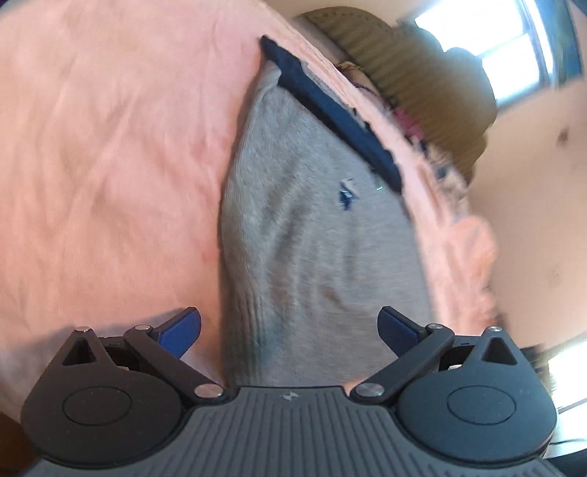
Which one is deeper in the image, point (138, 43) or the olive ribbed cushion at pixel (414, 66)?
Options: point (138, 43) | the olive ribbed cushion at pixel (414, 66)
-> the olive ribbed cushion at pixel (414, 66)
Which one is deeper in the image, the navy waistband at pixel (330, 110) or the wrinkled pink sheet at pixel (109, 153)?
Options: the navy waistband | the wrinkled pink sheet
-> the navy waistband
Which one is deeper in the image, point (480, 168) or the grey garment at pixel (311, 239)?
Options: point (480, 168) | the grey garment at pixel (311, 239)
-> point (480, 168)
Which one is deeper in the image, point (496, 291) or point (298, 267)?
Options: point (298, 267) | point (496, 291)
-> point (496, 291)
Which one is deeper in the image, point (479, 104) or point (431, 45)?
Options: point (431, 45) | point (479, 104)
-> point (479, 104)
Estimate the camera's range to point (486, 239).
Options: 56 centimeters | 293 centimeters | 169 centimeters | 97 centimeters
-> 97 centimeters
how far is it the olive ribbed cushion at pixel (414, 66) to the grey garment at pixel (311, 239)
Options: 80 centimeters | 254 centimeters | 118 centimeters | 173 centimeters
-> 173 centimeters
